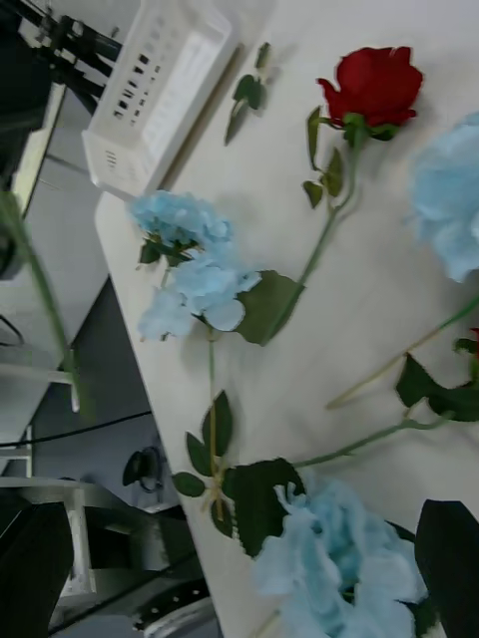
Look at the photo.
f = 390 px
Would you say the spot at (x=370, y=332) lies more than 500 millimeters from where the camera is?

No

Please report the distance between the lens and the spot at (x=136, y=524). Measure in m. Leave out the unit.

0.635

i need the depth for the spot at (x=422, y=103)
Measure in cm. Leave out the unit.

36.3

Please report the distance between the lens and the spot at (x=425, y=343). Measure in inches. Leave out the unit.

12.4

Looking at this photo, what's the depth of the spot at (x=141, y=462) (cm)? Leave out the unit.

204.6

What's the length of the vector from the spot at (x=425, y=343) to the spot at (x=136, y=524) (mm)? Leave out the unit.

549

